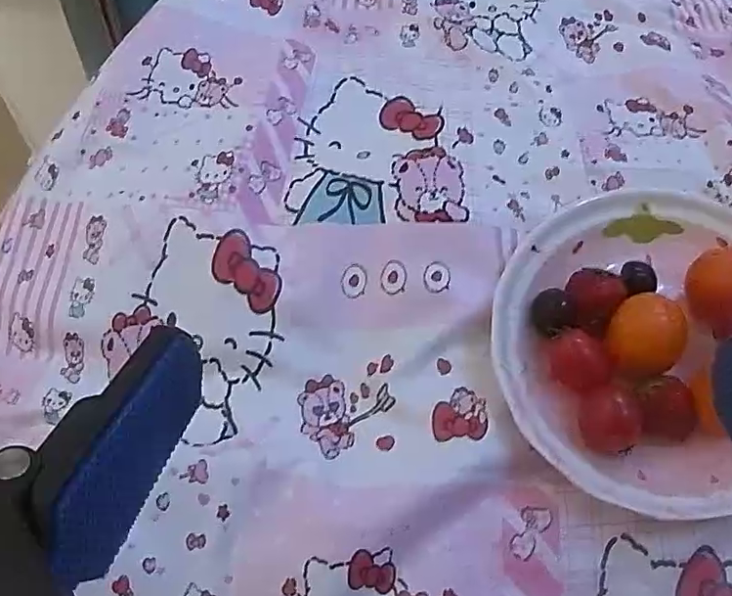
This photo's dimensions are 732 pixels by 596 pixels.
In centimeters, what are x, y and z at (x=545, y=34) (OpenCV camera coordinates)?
(14.3, -20.9, 43.4)

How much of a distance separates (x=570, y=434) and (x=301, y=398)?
0.13 meters

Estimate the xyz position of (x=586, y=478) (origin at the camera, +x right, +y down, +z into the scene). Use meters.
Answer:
(0.094, 0.084, 0.248)

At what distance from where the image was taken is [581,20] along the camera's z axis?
1.449 ft

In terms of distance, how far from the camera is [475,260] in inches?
12.65

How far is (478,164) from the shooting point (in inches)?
14.18

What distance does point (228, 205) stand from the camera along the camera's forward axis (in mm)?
338

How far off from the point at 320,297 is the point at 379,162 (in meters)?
0.09

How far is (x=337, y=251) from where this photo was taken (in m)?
0.33

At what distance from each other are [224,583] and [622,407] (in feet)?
0.65

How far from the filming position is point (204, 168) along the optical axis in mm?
350

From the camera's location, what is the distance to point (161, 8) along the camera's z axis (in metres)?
0.39

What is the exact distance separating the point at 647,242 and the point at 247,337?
9.28 inches

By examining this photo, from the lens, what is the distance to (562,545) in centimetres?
25.0

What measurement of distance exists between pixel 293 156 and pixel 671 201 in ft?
0.77

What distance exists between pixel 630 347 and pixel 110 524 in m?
0.26

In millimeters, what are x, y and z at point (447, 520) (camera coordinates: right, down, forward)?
(33, 102, 259)

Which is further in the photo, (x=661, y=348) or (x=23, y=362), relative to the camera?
(x=23, y=362)

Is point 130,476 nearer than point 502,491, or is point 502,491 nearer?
point 130,476

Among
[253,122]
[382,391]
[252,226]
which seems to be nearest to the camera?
[382,391]

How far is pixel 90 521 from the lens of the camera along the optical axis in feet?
0.26

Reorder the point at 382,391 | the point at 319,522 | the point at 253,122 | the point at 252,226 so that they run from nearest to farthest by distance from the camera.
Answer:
the point at 319,522 → the point at 382,391 → the point at 252,226 → the point at 253,122

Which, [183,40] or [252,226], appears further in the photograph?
[183,40]
